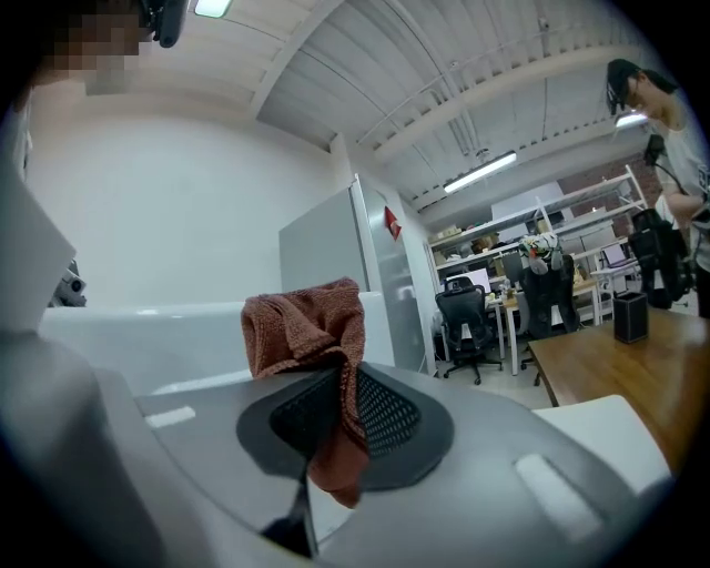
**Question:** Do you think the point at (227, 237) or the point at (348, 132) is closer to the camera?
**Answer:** the point at (227, 237)

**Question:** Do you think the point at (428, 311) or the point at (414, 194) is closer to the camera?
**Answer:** the point at (428, 311)

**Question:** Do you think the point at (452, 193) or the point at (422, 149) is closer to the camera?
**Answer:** the point at (422, 149)

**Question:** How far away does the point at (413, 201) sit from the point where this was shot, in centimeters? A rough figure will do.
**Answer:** 315 centimetres

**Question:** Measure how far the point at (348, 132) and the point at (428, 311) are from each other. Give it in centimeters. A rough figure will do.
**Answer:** 252 centimetres

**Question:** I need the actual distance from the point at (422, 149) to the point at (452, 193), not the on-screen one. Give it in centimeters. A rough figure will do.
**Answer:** 145 centimetres

